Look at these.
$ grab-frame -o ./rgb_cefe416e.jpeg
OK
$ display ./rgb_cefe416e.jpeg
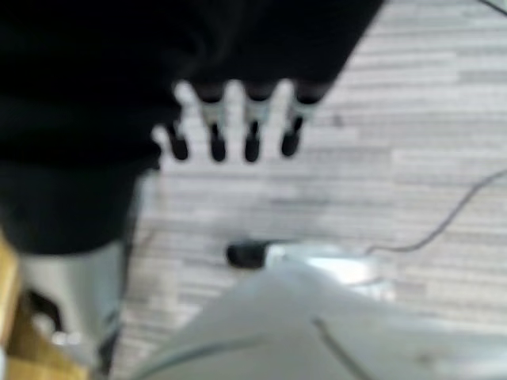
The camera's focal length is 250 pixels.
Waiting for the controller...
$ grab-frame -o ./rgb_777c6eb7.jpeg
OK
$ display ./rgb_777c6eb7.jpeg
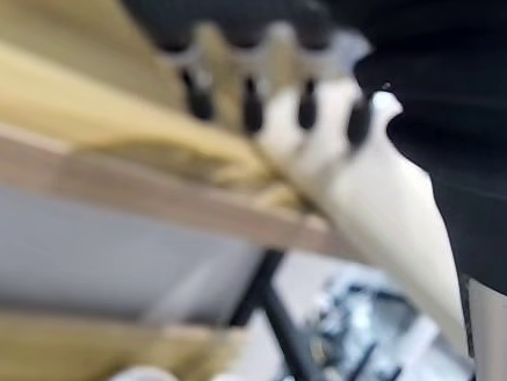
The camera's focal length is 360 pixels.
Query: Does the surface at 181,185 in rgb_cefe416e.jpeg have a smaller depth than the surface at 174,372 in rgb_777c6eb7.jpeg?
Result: no
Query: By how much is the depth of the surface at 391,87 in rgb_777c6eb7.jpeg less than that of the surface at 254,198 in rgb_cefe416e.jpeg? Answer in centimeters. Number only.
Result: 55.3
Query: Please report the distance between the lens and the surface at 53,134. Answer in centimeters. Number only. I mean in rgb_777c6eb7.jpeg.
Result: 15.9
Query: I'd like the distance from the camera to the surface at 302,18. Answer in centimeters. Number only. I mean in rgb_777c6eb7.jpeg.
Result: 10.0
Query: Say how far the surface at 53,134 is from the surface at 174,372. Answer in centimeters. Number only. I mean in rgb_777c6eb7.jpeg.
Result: 37.4
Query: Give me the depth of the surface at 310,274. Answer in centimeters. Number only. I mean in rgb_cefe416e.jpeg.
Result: 20.0
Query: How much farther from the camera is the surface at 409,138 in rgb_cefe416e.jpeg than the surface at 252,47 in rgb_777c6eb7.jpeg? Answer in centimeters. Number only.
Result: 45.8
